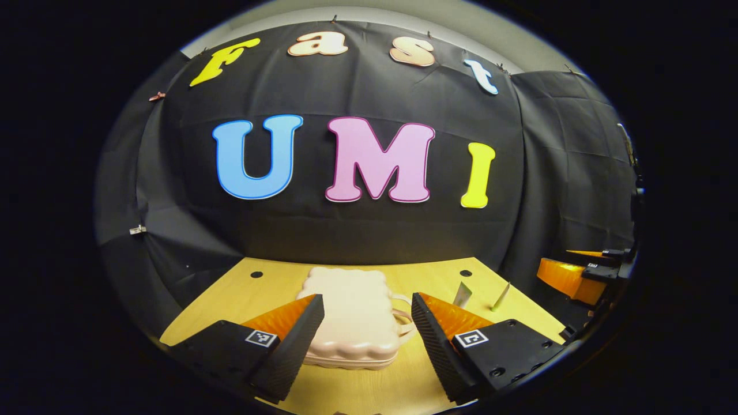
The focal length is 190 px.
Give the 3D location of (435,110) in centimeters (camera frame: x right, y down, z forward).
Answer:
(24.6, -41.6, 54.9)

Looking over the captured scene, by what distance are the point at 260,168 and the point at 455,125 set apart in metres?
0.713

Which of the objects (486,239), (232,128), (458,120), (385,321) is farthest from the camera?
(486,239)

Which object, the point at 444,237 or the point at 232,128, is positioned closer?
the point at 232,128

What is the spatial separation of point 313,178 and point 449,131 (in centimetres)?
52.5

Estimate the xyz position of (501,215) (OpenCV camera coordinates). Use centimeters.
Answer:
(62.6, 2.4, 70.6)

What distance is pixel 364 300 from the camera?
34.6 centimetres

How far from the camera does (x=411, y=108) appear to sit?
1.777 ft

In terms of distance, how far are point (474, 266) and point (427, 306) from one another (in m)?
0.773

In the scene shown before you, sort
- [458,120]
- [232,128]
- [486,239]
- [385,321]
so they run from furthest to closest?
[486,239]
[458,120]
[232,128]
[385,321]

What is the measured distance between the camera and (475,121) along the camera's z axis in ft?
1.902

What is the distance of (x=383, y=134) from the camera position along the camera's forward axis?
0.555 metres

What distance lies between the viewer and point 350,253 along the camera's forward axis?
69.6 cm

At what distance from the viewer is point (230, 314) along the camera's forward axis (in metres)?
0.344

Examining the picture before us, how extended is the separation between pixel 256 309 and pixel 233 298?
0.107 meters

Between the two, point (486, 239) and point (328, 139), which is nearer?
point (328, 139)

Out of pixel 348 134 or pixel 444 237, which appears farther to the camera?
pixel 444 237

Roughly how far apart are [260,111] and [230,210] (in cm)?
42.4

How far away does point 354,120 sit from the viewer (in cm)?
52.7

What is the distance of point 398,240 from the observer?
0.687m

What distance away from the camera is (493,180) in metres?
0.652

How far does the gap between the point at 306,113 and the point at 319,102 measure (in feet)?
0.200

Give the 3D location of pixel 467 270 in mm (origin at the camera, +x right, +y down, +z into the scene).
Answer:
(435, 294, 685)
